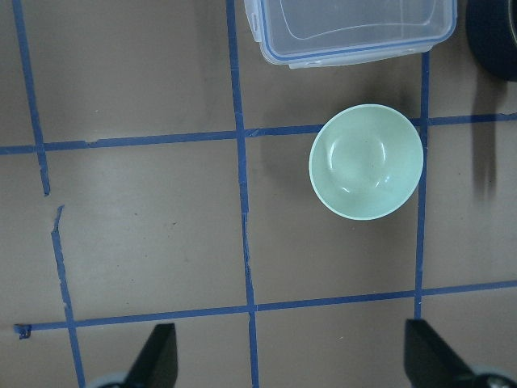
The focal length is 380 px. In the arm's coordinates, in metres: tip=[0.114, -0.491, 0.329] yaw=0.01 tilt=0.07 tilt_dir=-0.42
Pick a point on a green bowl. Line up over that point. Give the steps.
Green bowl: at (367, 153)
Where the gripper would land: (253, 202)
Error right in the image: about 0.150 m
Error up in the image: about 0.062 m
Image right, in the arm's axes = (cos(yaw), sin(yaw)) = (cos(0.01), sin(0.01)) = (1.000, 0.010)
Image up, in the arm's axes = (-sin(yaw), cos(yaw)) = (-0.010, 1.000)
Move = error right * image right + error up * image up = 0.150 * (1.000, 0.010) + 0.062 * (-0.010, 1.000) = (0.149, 0.064) m
Goal = tip + move = (0.114, -0.491) + (0.149, 0.064) = (0.263, -0.427) m
Distance to move = sqrt(0.149^2 + 0.064^2) = 0.162 m
Lined up to begin with (within 0.02 m)? 0.162 >= 0.02, so no
